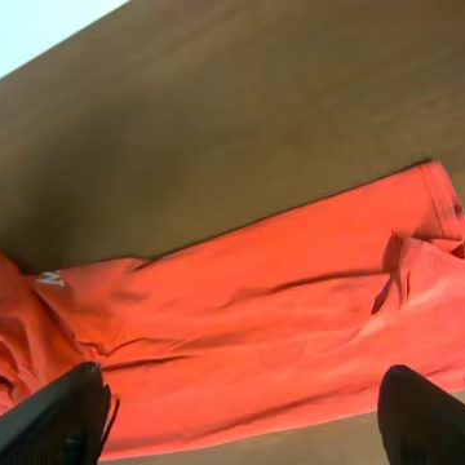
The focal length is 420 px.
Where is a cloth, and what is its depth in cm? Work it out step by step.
Pixel: (247, 333)
Edges: (194, 247), (232, 439)
Size in pixels = √((232 - 194)² + (439 - 247)²) = 196 px
Real size ≈ 20.5 cm
Depth = focal length · real size / size in pixels = 420 · 20.5 / 196 = 43.9 cm
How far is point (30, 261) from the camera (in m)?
0.56
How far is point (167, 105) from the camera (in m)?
0.54
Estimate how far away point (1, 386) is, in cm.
50.1
